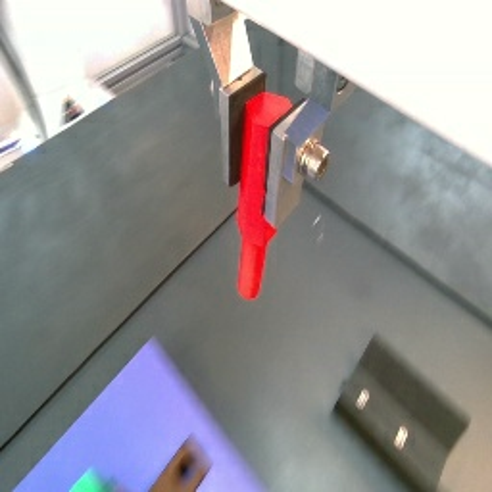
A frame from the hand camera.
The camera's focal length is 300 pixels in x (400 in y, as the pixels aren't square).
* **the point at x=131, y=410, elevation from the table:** 0.054 m.
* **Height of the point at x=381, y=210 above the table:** 0.030 m.
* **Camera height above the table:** 0.391 m.
